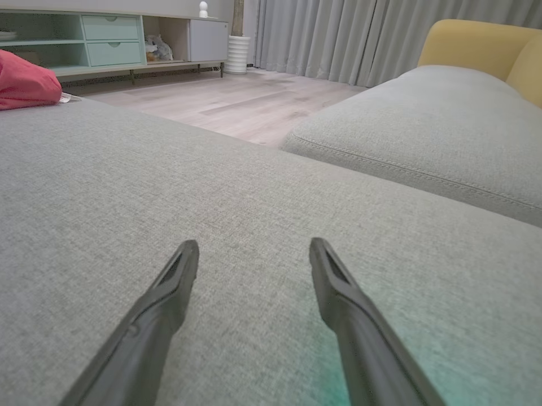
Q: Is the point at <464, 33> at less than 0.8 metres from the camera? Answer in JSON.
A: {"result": false}
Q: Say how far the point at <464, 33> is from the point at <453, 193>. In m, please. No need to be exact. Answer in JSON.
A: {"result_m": 2.37}
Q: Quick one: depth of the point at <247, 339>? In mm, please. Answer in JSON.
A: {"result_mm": 91}
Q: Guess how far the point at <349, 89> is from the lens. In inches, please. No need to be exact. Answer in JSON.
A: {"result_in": 118}
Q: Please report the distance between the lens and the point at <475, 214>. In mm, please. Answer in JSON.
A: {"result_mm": 199}
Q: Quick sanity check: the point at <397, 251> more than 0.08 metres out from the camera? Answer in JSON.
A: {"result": true}
